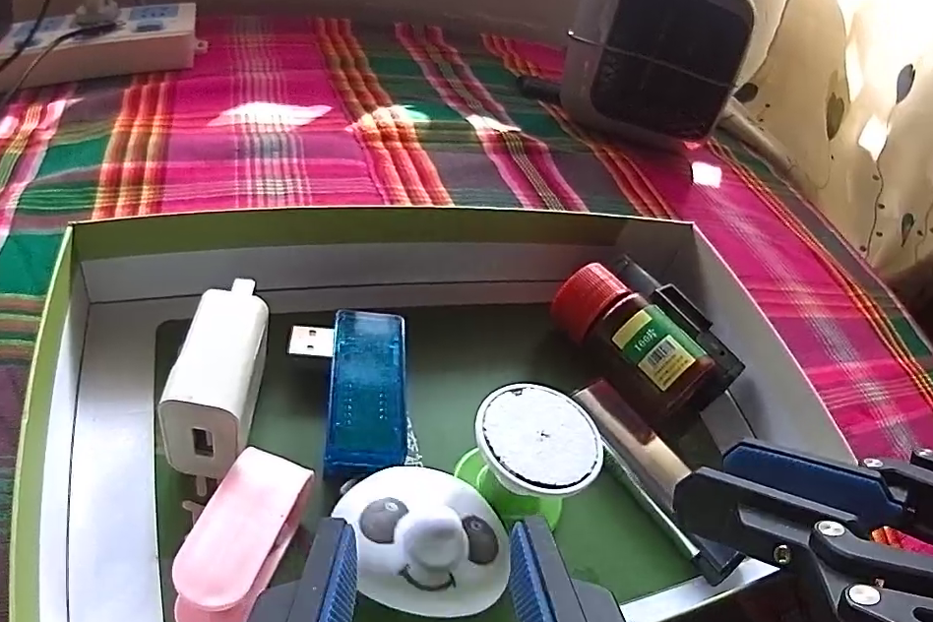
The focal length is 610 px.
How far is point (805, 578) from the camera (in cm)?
11.5
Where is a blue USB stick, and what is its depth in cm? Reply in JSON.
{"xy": [367, 408], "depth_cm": 16.5}
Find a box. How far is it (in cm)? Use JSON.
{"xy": [470, 276], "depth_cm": 22.5}
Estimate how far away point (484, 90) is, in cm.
38.2
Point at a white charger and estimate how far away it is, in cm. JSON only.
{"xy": [214, 382], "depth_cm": 13.9}
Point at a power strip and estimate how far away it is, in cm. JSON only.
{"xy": [164, 49], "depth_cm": 30.8}
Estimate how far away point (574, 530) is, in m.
0.172
